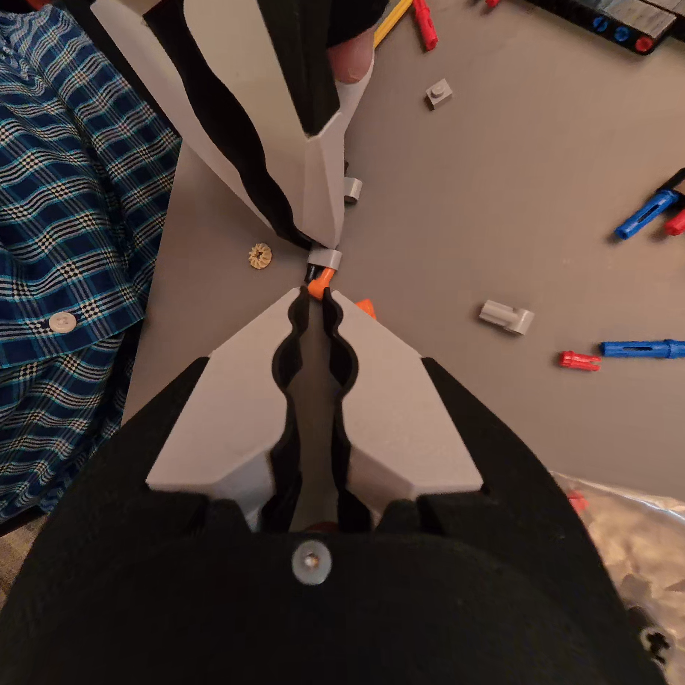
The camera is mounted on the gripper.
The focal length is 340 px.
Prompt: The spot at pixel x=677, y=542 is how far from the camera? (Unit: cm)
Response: 11.1 cm

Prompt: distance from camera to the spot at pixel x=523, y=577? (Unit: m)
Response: 0.052 m

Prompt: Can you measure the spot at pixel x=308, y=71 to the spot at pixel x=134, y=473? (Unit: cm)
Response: 9.2 cm

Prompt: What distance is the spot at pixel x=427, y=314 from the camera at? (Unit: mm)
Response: 140 mm

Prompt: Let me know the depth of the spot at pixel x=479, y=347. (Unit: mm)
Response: 133 mm

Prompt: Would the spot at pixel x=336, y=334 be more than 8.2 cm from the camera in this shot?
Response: Yes

